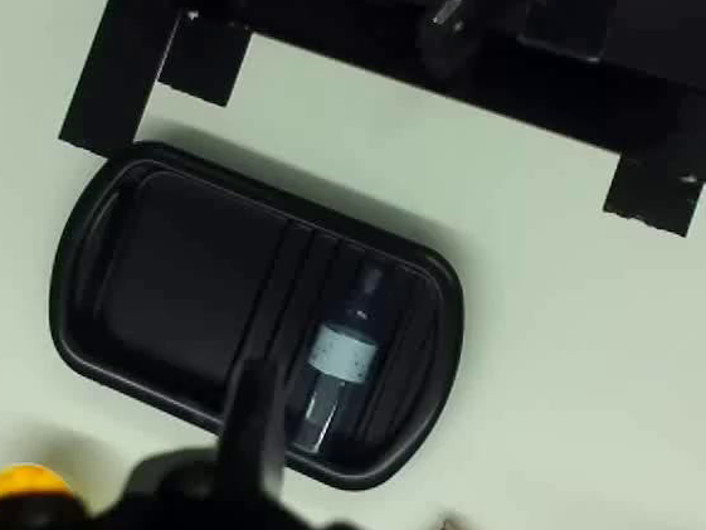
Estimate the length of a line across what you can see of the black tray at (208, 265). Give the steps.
Physical span ~ 25.6 cm
Edges: (61, 241), (447, 393)
Span in pixels = sqrt((447 - 61)**2 + (393 - 241)**2) = 415 px
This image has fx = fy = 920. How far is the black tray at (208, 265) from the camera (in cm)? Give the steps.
Depth = focal length * physical span / span in pixels = 920 * 25.6 / 415 = 56.8 cm
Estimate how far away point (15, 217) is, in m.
0.614
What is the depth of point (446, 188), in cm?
56.8
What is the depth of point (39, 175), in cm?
61.2
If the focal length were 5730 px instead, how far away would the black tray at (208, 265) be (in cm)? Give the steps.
Depth = focal length * physical span / span in pixels = 5730 * 25.6 / 415 = 353.5 cm
